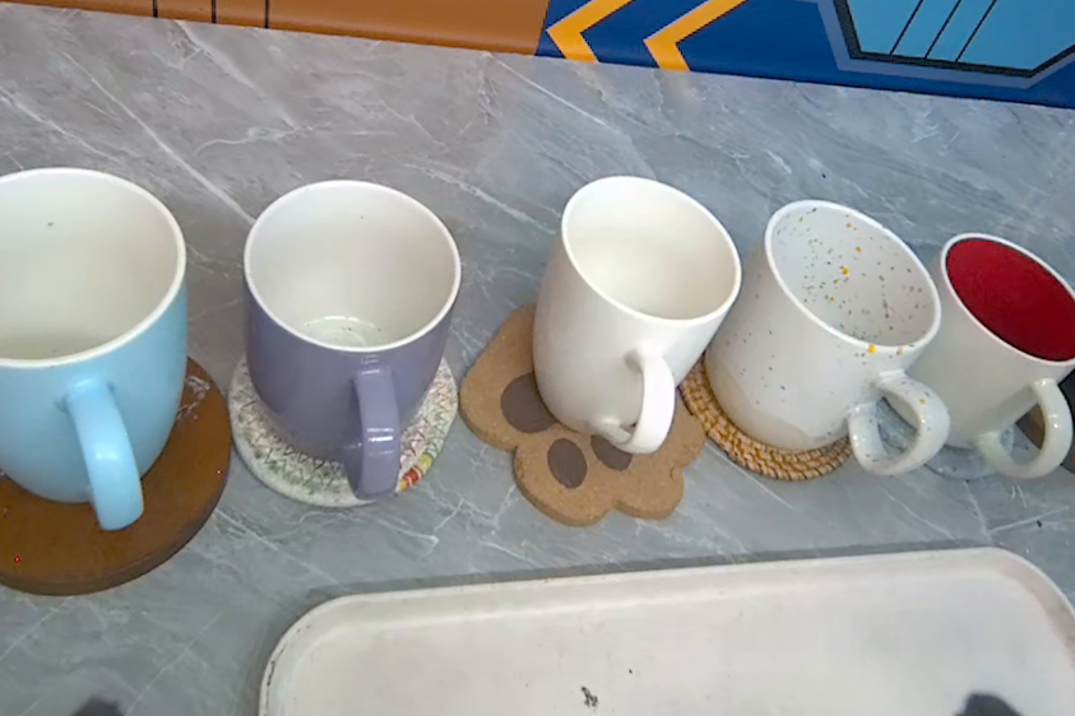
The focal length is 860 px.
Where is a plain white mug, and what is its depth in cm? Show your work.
Position in the image: (645, 272)
Opposite edges: (575, 427), (676, 191)
Apparent size = sqrt((676 - 575)^2 + (427 - 191)^2) = 257 px
Physical size ≈ 11.5 cm
Depth = focal length * physical size / apparent size = 860 * 11.5 / 257 = 38.5 cm
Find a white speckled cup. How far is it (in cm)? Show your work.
Position in the image: (849, 266)
Opposite edges: (802, 449), (899, 238)
Apparent size = sqrt((899 - 802)^2 + (449 - 238)^2) = 232 px
Physical size ≈ 11.3 cm
Depth = focal length * physical size / apparent size = 860 * 11.3 / 232 = 41.9 cm
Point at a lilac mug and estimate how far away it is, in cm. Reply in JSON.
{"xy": [348, 256], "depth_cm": 39.9}
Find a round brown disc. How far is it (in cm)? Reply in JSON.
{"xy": [26, 538], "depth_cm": 32.8}
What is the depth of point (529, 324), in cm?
46.9
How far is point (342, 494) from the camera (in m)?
0.377
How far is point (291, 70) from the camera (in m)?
0.564
